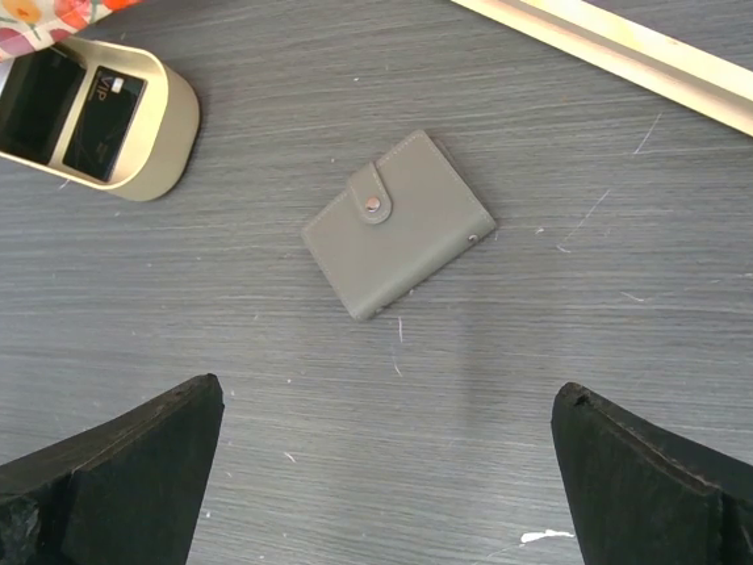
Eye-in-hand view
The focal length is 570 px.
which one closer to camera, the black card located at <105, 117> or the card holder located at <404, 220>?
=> the card holder
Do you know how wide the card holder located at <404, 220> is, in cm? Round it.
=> roughly 10 centimetres
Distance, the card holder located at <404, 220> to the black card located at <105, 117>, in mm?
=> roughly 269 millimetres
